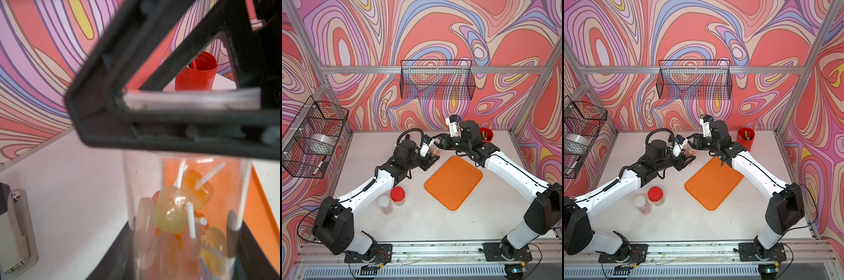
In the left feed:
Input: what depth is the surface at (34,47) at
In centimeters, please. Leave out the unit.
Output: 37.8
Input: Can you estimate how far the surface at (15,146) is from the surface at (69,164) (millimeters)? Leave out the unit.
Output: 145
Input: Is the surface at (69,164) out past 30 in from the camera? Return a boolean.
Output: False
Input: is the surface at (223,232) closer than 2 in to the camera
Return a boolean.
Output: False
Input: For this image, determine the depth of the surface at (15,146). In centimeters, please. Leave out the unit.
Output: 45.6
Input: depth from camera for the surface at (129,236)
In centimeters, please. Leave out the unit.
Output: 8.2
